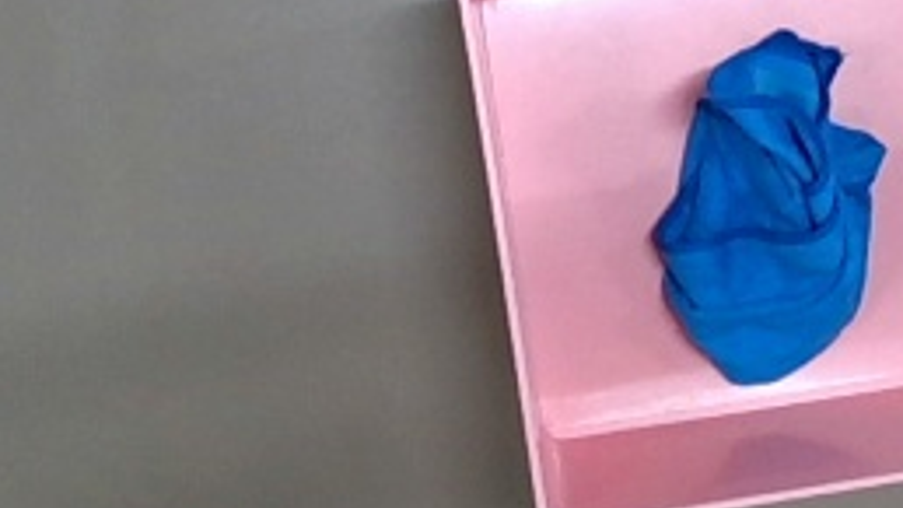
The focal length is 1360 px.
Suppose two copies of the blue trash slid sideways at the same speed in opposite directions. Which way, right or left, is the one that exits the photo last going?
Left.
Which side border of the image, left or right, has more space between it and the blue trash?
Left.
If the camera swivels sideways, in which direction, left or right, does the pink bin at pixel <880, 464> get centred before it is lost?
Right.
